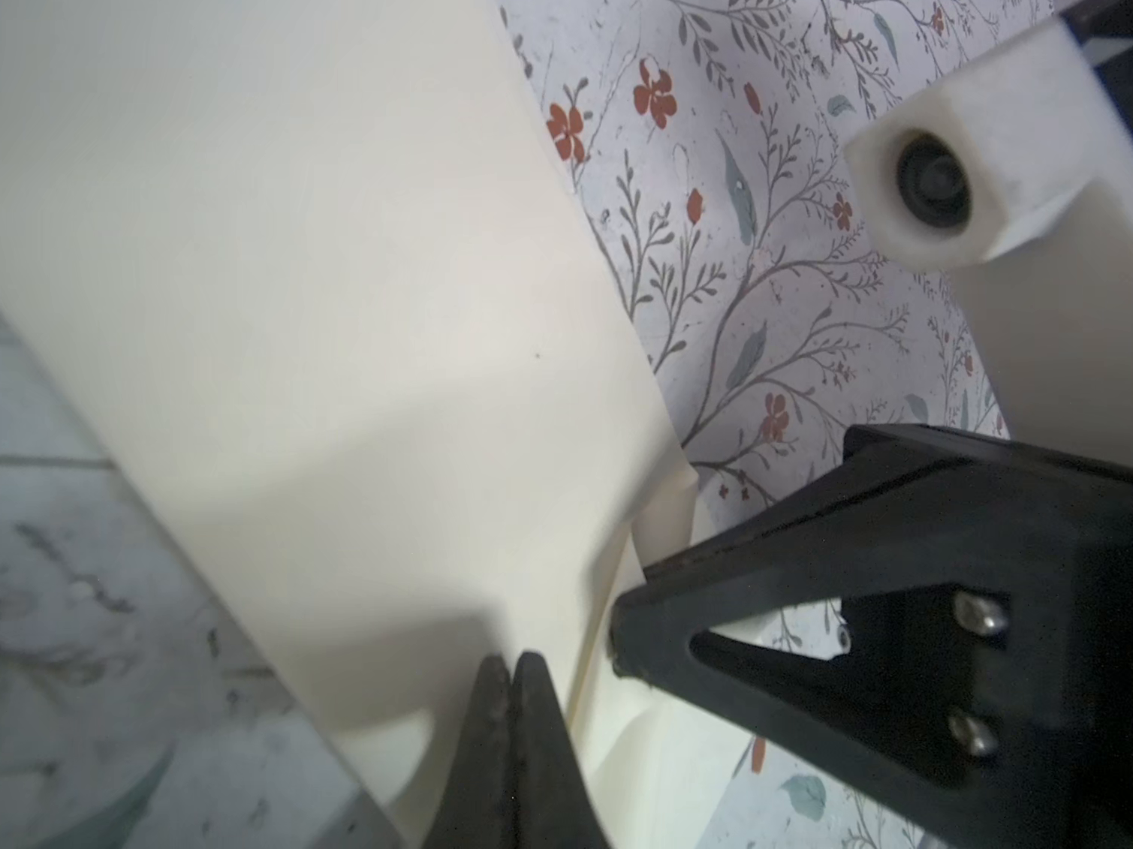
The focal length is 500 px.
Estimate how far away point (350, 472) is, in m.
0.086
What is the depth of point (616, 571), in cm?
11.8
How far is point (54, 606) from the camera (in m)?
0.065
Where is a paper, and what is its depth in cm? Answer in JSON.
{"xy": [302, 259], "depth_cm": 8.3}
